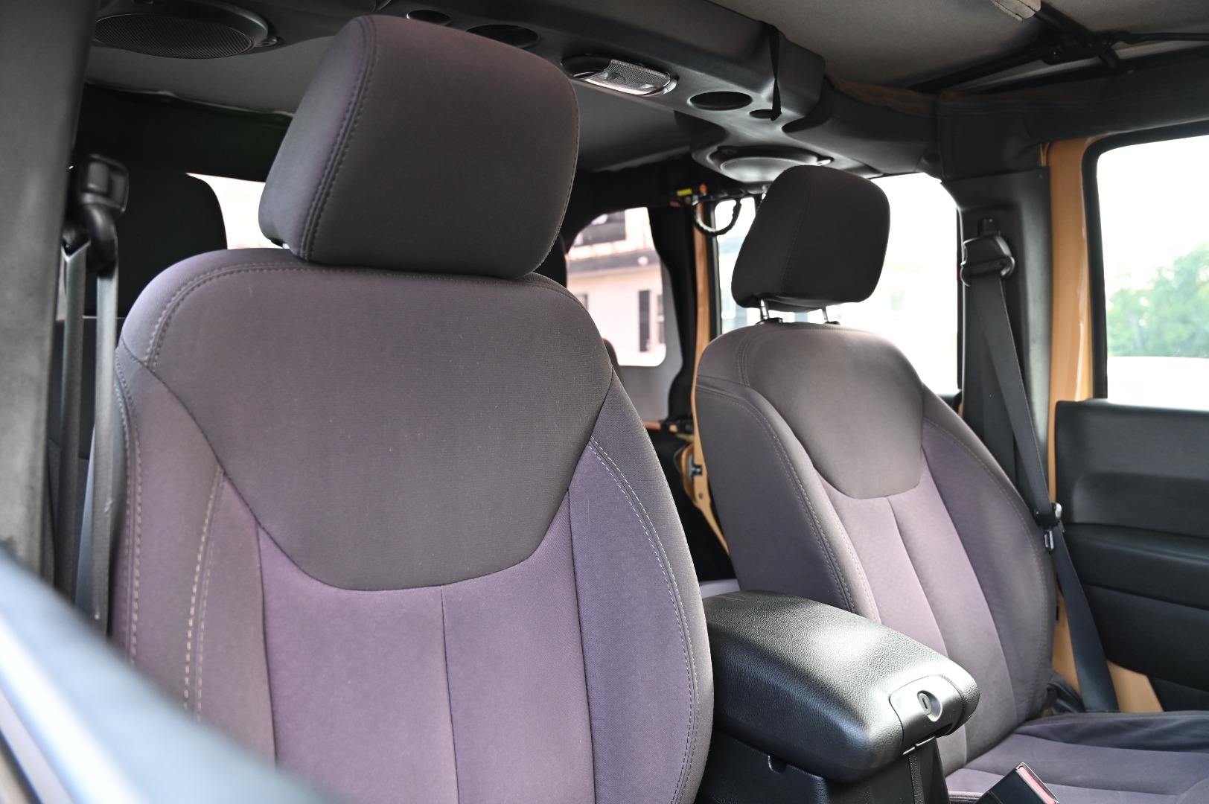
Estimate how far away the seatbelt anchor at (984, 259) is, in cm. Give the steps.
Edge pixels: (961, 261), (1014, 261)
True span ≈ 8.0 cm
Span in the image = 1014 - 961 = 53 px
Focal length ≈ 910 px
Distance from the camera = focal length · true span / span in the image = 910 · 8.0 / 53 = 137.4 cm
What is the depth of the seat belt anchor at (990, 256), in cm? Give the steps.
Edge pixels: (959, 274), (1014, 261)
True span ≈ 8.4 cm
Span in the image = √((1014 - 959)² + (274 - 261)²) = 57 px
Distance from the camera = focal length · true span / span in the image = 910 · 8.4 / 57 = 134.1 cm
